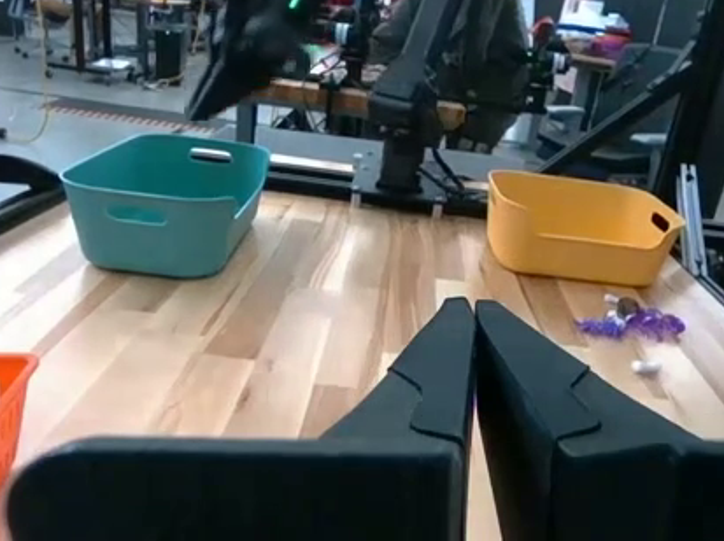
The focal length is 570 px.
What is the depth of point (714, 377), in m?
0.48
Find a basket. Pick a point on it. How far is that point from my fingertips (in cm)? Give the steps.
Where the fingertips would meet: pixel (478, 329), depth ≈ 11.0 cm
Basket: pixel (619, 217), depth ≈ 71.3 cm
Ahead = object depth − fingertip depth = 71.3 − 11.0 = 60.3 cm
Right of the fingertips ≈ 23.3 cm
Down from the fingertips ≈ -3.5 cm
Distance = √(ahead² + right² + down²) = √(60.3² + 23.3² + (-3.5)²) = 64.7 cm
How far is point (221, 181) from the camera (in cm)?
62.9
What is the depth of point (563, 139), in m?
3.16
